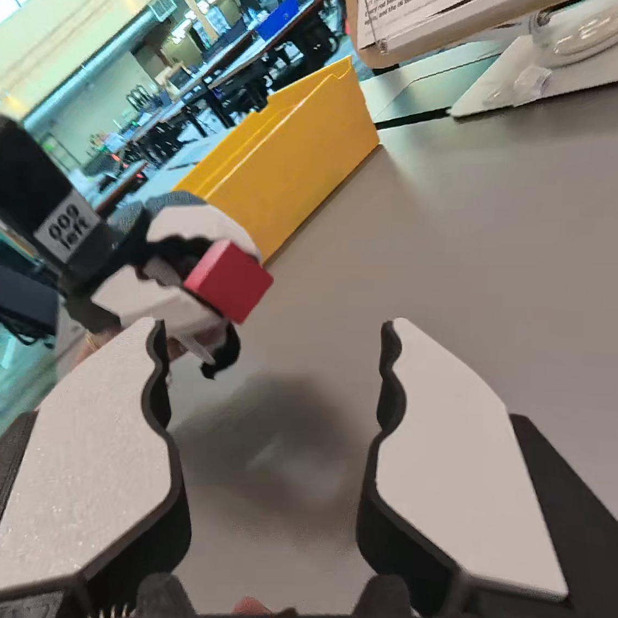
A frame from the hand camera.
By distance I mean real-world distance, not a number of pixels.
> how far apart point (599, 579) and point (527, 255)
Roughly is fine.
Best guess: 26 centimetres.
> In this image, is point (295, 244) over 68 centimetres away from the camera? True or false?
False.
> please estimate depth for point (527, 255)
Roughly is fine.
Looks like 29 centimetres.
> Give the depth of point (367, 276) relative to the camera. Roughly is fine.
Its depth is about 38 centimetres.
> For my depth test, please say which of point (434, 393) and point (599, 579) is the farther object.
Point (434, 393) is the more distant one.
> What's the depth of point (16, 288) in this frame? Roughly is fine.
Roughly 116 centimetres from the viewpoint.
